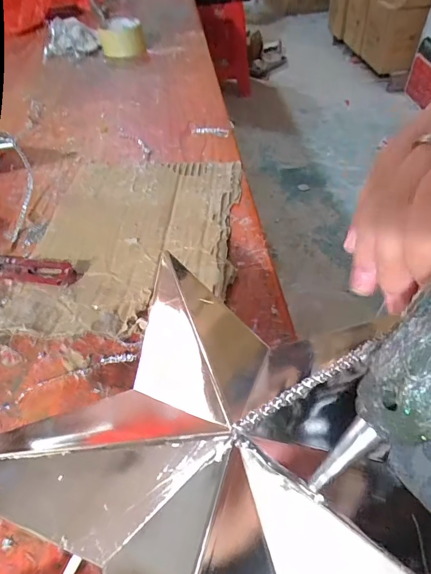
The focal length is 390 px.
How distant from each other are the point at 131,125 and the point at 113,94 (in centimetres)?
11.6

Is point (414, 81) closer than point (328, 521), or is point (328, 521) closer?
point (328, 521)

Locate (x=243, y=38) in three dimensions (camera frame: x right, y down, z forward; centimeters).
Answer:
(13.3, -120.5, 188.4)

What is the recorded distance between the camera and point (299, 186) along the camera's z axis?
157.0cm

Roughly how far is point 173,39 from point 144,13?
7.92 inches

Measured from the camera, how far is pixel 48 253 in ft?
1.17

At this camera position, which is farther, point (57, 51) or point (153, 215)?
point (57, 51)

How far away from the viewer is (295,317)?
83.4cm

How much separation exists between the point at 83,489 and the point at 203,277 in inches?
7.74

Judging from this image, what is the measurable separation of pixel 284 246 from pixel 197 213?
1.02 meters

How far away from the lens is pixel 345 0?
6.312 feet

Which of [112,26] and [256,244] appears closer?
[256,244]

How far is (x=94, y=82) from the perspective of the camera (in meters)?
0.65

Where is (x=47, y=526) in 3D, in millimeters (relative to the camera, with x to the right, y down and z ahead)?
(-63, 90, 147)

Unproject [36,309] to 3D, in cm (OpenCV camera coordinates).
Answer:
(-13.9, 1.7, 30.3)

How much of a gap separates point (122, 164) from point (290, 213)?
3.482 ft

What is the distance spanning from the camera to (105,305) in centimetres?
30.5

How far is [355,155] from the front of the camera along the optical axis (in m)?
1.72

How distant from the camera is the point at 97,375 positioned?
275 millimetres

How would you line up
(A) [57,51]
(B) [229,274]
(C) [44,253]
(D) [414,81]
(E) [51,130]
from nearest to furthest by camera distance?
(B) [229,274], (C) [44,253], (E) [51,130], (A) [57,51], (D) [414,81]

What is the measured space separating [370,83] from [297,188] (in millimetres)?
829

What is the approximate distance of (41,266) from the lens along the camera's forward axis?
341 millimetres

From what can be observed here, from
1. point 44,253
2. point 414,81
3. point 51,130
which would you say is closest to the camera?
point 44,253
